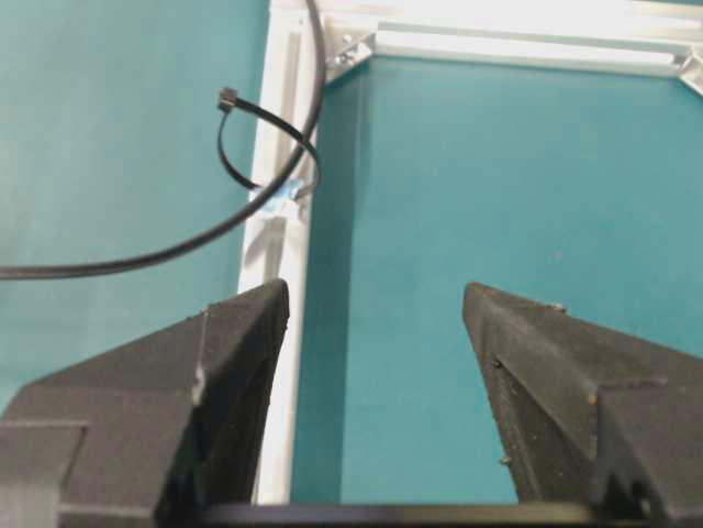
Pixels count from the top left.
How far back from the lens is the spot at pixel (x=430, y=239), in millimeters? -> 365 millimeters
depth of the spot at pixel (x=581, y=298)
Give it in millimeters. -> 355 millimeters
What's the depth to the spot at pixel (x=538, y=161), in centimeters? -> 38.9 centimeters
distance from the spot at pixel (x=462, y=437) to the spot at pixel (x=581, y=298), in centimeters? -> 9.5 centimeters
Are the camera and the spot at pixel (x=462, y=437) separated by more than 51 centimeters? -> nope
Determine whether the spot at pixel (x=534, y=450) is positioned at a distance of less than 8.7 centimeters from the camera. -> nope
